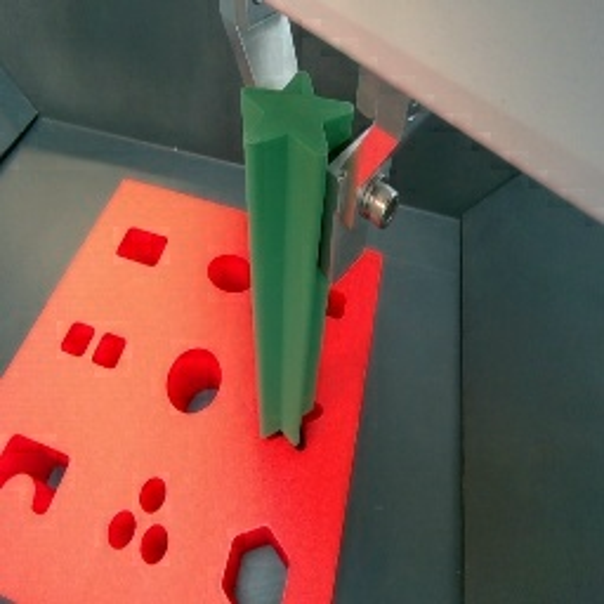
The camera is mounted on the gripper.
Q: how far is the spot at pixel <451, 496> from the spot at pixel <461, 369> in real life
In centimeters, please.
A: Just about 8.0 cm.
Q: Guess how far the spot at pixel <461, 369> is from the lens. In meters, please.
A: About 0.303 m.
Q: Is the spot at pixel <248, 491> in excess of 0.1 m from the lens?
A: yes
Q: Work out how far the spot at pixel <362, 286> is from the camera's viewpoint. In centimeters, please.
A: Looks like 27.6 cm.
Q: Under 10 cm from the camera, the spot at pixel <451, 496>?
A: no
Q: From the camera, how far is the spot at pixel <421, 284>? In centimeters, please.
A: Roughly 33.9 cm from the viewpoint.
